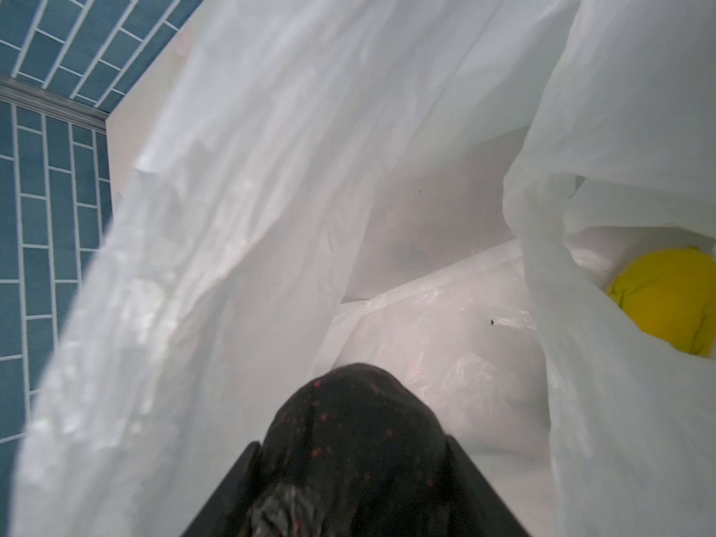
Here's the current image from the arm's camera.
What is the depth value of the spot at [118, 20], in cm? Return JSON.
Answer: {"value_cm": 49.6}
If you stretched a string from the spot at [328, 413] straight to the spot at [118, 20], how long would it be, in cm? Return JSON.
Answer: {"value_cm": 70.8}
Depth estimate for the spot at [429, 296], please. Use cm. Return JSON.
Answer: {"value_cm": 26.3}
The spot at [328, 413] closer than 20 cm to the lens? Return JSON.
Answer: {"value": true}
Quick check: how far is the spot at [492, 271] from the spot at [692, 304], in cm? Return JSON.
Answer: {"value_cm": 10.4}
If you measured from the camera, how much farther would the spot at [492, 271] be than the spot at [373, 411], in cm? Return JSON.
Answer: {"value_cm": 16.2}
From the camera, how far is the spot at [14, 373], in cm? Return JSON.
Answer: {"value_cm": 49.9}
